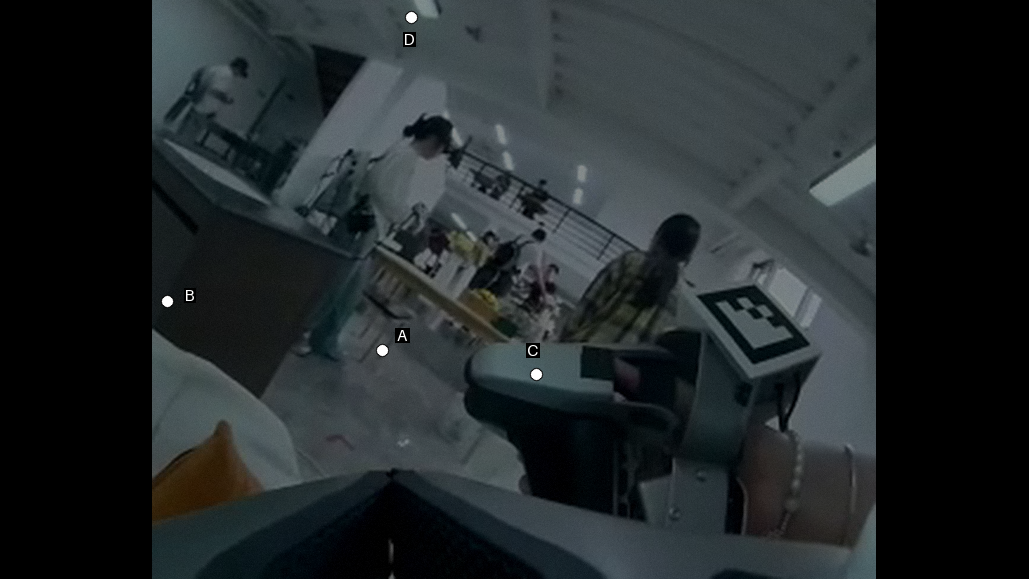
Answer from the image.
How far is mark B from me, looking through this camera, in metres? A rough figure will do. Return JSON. {"answer_m": 0.4}
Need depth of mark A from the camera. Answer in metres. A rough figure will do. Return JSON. {"answer_m": 2.7}
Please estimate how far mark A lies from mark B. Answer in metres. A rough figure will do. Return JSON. {"answer_m": 2.3}
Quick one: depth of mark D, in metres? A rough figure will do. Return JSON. {"answer_m": 3.2}
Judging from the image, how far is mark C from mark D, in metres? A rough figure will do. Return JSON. {"answer_m": 4.3}
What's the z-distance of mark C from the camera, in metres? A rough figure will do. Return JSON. {"answer_m": 0.2}
